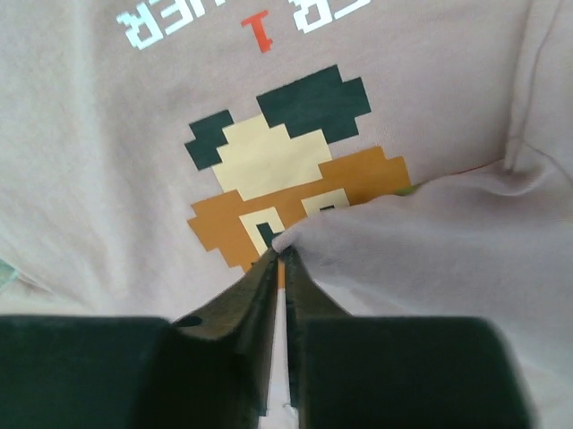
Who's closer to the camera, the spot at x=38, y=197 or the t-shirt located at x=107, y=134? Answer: the t-shirt located at x=107, y=134
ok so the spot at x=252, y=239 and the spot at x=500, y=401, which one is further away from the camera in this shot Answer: the spot at x=252, y=239
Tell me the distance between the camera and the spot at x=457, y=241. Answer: approx. 14.2 cm
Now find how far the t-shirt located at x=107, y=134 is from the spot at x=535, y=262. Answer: approx. 19.5 cm
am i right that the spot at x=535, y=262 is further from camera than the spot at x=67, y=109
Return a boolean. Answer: false
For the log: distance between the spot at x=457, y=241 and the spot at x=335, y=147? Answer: approx. 6.2 cm
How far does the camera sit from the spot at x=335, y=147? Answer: approx. 14.4 cm
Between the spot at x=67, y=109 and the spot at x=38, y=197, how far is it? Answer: approx. 6.4 cm
